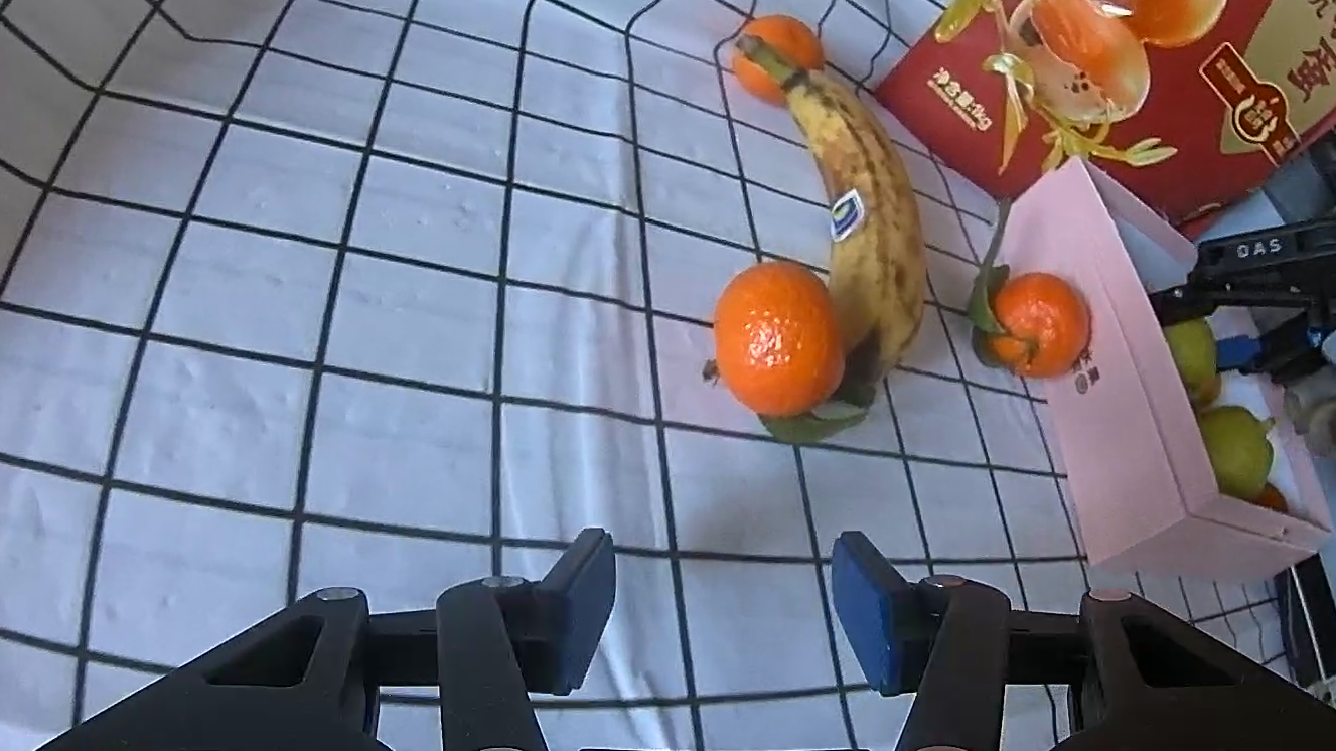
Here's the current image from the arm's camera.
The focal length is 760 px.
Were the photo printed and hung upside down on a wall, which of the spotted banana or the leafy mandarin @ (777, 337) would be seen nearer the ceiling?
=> the leafy mandarin
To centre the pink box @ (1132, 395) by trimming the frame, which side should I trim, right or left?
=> left
